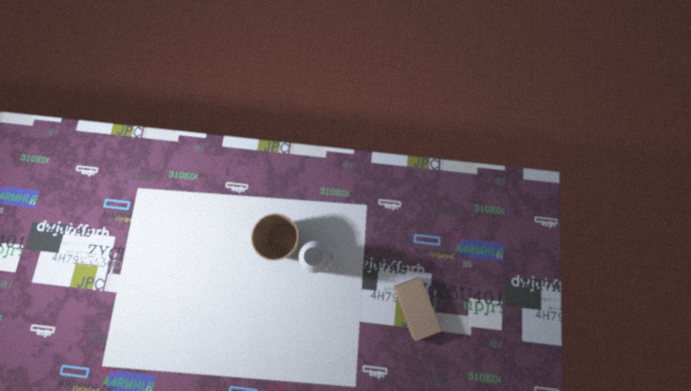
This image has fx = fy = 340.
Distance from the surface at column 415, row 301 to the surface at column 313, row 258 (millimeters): 228
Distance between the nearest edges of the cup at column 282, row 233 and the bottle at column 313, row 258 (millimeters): 12
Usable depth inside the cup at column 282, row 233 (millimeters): 83
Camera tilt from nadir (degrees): 12
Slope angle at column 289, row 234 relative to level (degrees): 0
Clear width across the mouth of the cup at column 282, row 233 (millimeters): 81
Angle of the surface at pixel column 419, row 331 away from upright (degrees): 90
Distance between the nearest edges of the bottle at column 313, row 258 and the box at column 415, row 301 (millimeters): 131
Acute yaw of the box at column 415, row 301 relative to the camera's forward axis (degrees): 19
